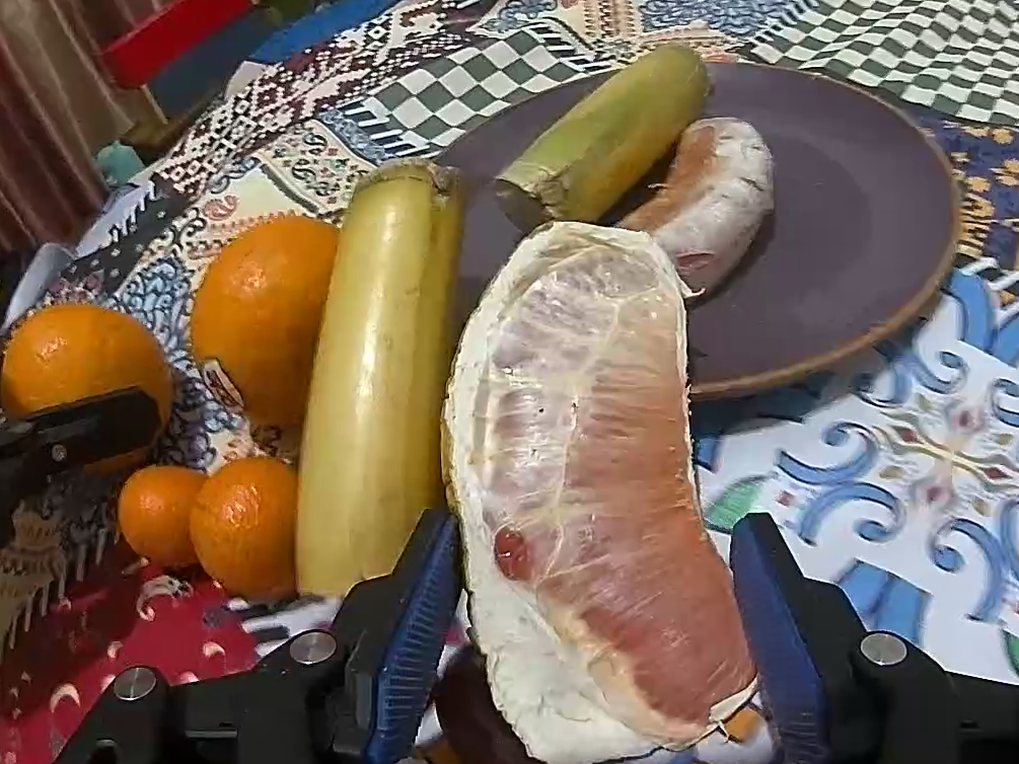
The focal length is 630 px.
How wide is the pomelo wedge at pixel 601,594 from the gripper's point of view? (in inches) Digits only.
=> 1.7
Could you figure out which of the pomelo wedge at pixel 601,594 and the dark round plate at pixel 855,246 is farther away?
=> dark round plate
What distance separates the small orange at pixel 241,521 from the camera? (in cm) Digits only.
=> 12.6
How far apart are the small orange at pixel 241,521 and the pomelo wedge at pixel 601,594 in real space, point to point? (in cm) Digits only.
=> 8.6
